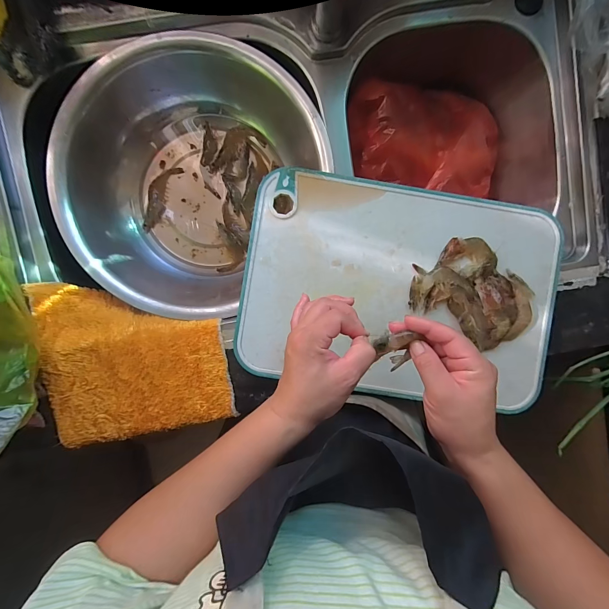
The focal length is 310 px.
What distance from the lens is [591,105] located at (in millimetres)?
400

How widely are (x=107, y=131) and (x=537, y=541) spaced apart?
0.662 metres

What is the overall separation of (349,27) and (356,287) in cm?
32.3

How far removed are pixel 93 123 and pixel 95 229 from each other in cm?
13.9

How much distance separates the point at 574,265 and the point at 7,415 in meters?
0.706

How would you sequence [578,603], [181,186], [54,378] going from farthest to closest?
1. [181,186]
2. [54,378]
3. [578,603]

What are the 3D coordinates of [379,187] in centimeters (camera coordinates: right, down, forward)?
(9.9, -15.4, 41.1)

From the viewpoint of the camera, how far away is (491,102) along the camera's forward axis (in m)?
0.503

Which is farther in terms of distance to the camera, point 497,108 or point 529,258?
point 497,108

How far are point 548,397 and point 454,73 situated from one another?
0.614 metres

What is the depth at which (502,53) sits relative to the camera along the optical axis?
1.496ft

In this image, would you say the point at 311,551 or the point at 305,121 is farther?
the point at 305,121

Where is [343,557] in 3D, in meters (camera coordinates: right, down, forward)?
(0.023, 0.150, 0.185)

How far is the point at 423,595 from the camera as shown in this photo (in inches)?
6.73

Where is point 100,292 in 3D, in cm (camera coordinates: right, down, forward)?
(-28.1, -1.6, 43.1)

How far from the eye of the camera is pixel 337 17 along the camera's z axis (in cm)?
37.8

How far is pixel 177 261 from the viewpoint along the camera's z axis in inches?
19.71

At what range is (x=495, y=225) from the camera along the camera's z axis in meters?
0.410

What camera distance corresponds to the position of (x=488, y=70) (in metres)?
0.483

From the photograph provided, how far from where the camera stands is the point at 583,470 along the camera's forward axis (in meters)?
0.554

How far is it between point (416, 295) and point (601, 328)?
267 mm

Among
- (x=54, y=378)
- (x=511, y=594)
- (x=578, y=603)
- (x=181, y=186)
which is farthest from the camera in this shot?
(x=181, y=186)

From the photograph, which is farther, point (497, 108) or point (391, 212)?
point (497, 108)
